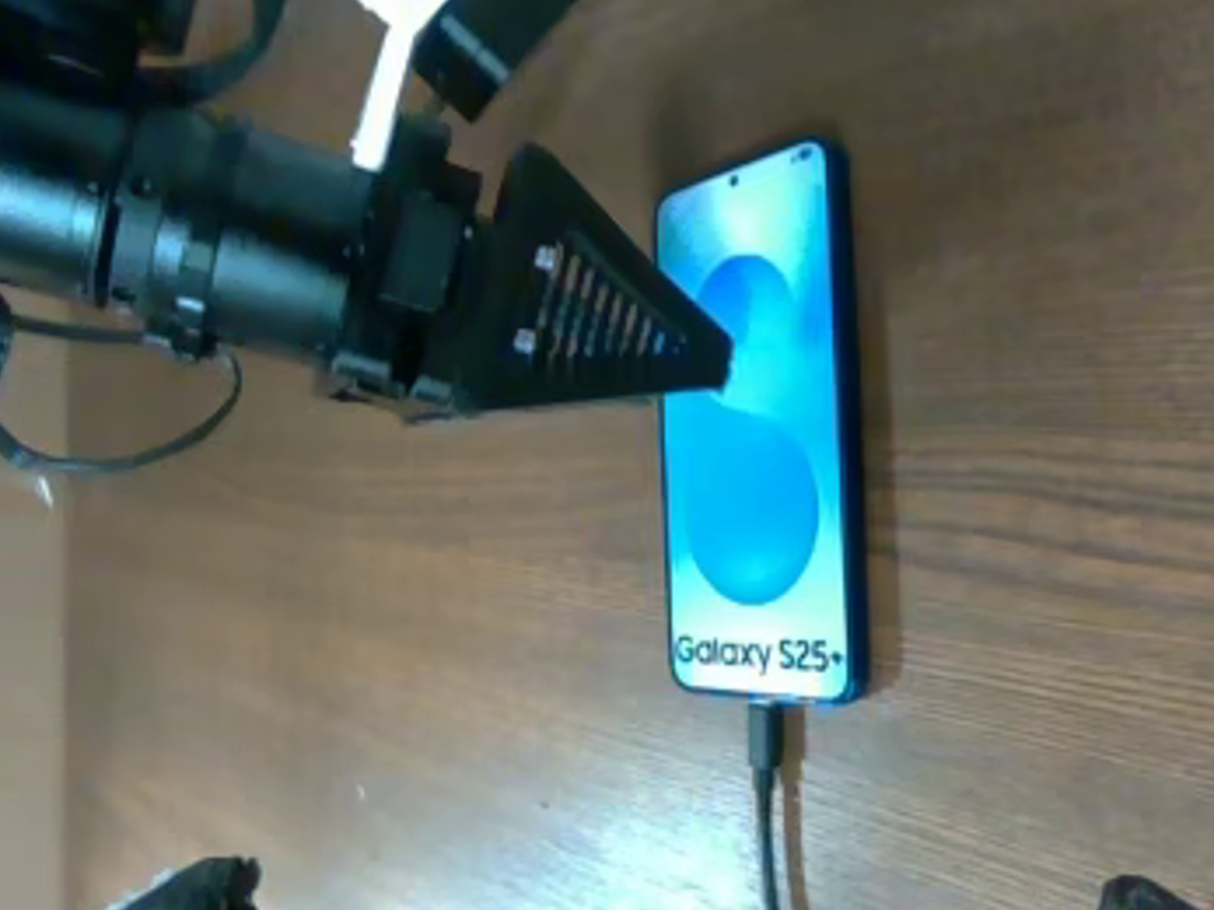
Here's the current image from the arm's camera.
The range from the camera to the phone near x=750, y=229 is 334 mm.
